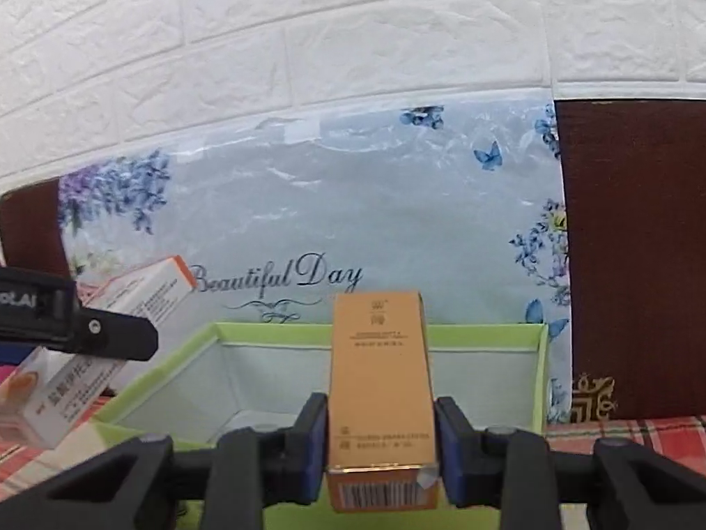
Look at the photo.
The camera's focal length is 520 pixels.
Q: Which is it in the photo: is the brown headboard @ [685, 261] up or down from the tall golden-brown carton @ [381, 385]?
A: up
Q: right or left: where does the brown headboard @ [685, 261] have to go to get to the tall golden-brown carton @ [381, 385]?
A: left
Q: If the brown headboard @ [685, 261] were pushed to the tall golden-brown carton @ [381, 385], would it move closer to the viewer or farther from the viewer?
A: closer
